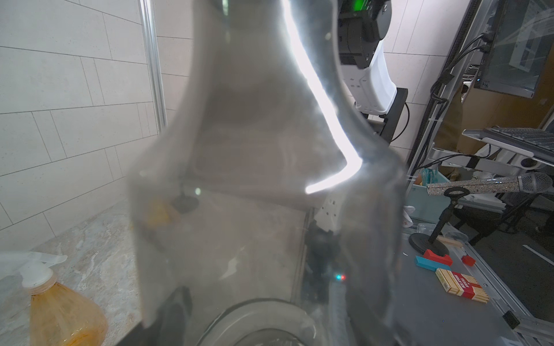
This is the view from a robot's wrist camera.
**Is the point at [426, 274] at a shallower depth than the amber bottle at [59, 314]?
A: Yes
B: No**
B

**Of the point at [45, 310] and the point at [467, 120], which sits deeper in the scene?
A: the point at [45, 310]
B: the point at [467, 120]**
B

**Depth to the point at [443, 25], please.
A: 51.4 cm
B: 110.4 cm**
A

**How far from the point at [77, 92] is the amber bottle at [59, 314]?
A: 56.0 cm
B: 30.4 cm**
A

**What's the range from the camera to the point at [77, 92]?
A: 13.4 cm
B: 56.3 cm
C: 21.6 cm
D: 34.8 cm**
B

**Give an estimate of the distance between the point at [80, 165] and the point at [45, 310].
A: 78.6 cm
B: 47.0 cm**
B

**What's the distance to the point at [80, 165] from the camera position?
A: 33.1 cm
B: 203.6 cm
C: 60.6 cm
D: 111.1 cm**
C

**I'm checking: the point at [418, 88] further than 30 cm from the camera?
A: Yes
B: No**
A

